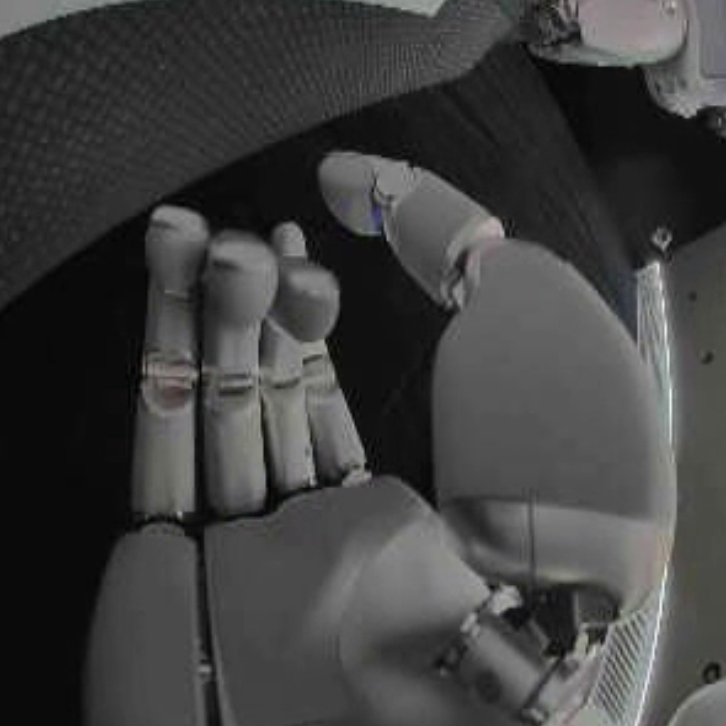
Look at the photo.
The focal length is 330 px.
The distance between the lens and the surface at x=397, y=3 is 20.2 centimetres.
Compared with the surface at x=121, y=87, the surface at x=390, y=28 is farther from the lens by 12.3 centimetres.
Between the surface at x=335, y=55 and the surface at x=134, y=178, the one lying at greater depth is the surface at x=335, y=55.
